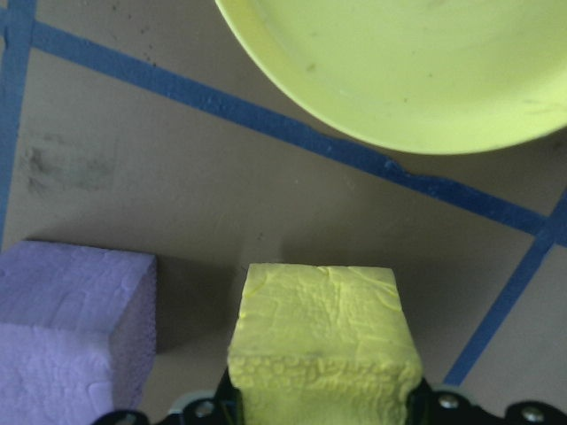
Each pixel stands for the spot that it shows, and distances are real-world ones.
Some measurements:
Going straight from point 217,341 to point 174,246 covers 6cm.
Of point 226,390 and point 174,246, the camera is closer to point 226,390.
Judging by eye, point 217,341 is 21cm from the camera.
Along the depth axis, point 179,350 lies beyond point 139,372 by 3cm.
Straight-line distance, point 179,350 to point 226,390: 10cm.
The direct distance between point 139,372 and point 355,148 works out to 14cm.
